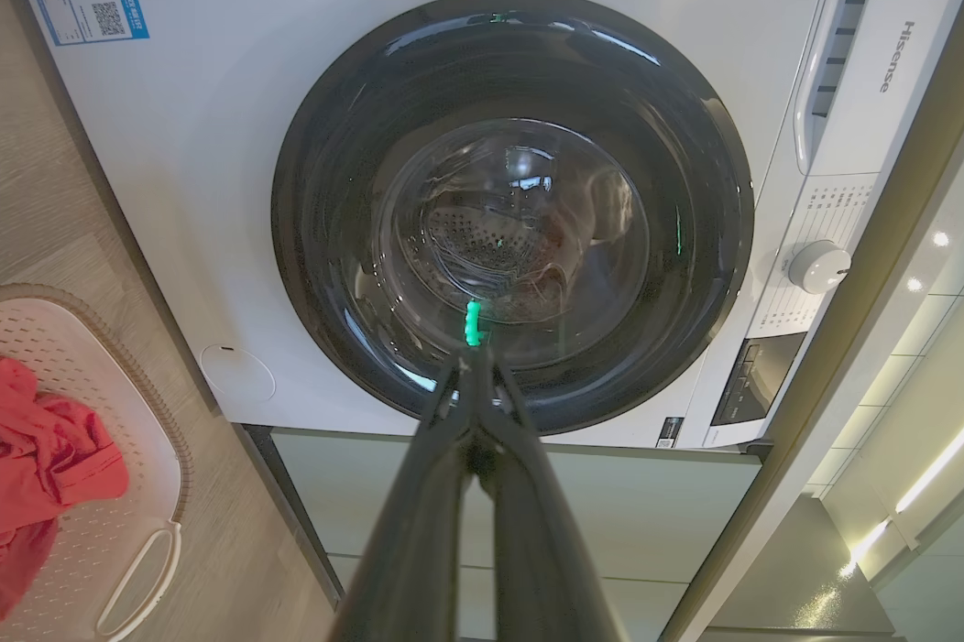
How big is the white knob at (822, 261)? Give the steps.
True size ≈ 4.9 cm
Edges: (804, 289), (834, 244)
Size in the image = √((834 − 804)² + (289 − 244)²) = 54 px
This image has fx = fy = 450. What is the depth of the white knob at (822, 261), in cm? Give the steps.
Depth = focal length × true size ÷ size in the image = 450 × 4.9 ÷ 54 = 40.8 cm
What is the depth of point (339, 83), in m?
0.368
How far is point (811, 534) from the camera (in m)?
1.362
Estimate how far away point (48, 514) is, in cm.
38.8
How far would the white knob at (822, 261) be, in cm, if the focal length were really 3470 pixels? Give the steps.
Depth = focal length × true size ÷ size in the image = 3470 × 4.9 ÷ 54 = 314.9 cm
